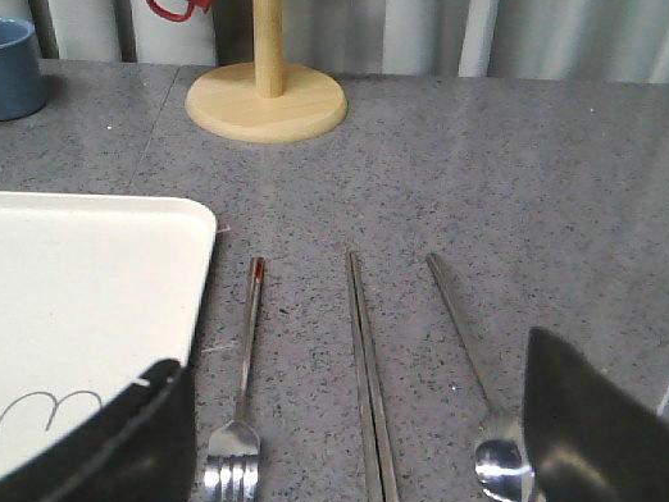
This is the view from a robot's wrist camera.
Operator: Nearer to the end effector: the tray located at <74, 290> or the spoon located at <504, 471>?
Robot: The spoon.
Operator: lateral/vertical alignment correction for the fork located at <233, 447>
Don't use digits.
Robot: Left by two inches, down by five inches.
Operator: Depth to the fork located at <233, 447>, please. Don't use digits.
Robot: Twelve inches.
